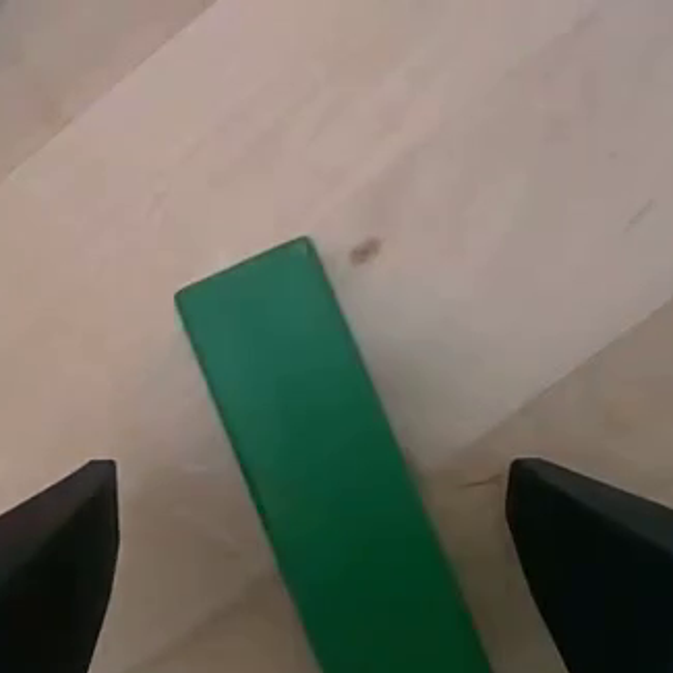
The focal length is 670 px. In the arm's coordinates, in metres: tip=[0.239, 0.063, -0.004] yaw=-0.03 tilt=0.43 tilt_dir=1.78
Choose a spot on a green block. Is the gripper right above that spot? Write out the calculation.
Green block: pixel (367, 570)
Where the gripper would land: (307, 497)
Gap right in the image ≈ 0.009 m
Gap up in the image ≈ -0.011 m
Image right, in the arm's axes = (cos(yaw), sin(yaw)) = (cos(-0.03), sin(-0.03)) = (1.000, -0.030)
Image up, in the arm's axes = (-sin(yaw), cos(yaw)) = (0.030, 1.000)
Move = gap right * image right + gap up * image up = 0.009 * (1.000, -0.030) + (-0.011) * (0.030, 1.000) = (0.009, -0.011) m
Goal = tip + move = (0.239, 0.063) + (0.009, -0.011) = (0.248, 0.052) m
Length of the move = sqrt(0.009^2 + (-0.011)^2) = 0.014 m
Lined up (within 0.02 m)? 0.014 < 0.02, so yes
